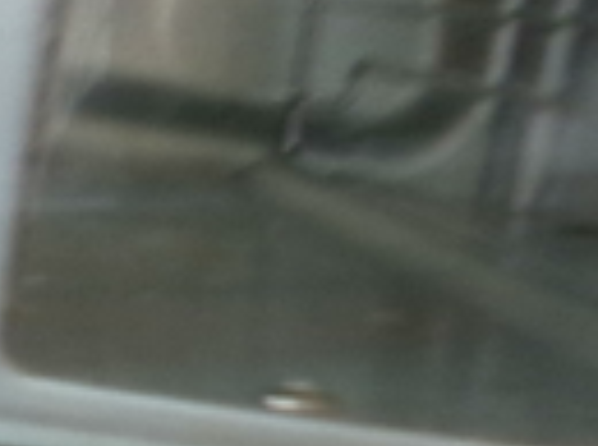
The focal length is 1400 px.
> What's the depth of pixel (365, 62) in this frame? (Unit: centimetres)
~33.0 centimetres
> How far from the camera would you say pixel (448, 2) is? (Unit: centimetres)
~33.3 centimetres
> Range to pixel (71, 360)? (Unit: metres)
~0.119 metres
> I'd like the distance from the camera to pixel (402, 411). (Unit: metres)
~0.123 metres
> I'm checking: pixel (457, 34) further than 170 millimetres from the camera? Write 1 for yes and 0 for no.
1
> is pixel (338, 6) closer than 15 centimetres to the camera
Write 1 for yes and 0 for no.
0
